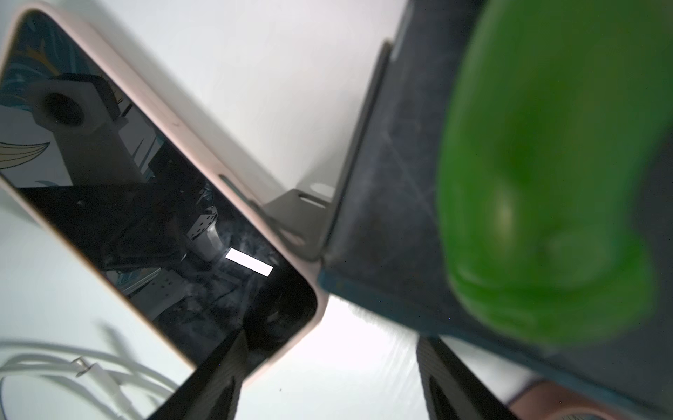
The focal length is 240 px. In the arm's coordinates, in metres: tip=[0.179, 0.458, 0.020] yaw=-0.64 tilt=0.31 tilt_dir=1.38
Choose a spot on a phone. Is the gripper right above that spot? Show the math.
Phone: pixel (73, 172)
Spot straight below the gripper: (335, 326)
Gap right in the picture: about -0.110 m
Gap up in the picture: about 0.062 m
Picture right, in the arm's axes = (cos(yaw), sin(yaw)) = (cos(-0.64), sin(-0.64)) = (0.802, -0.597)
Picture up, in the arm's axes = (-sin(yaw), cos(yaw)) = (0.597, 0.802)
Move = gap right * picture right + gap up * picture up = -0.110 * (0.802, -0.597) + 0.062 * (0.597, 0.802) = (-0.051, 0.115) m
New position = tip + move = (0.179, 0.458) + (-0.051, 0.115) = (0.128, 0.573) m
Length of the move = sqrt((-0.051)^2 + 0.115^2) = 0.126 m
Lined up (within 0.02 m)? 0.126 >= 0.02, so no
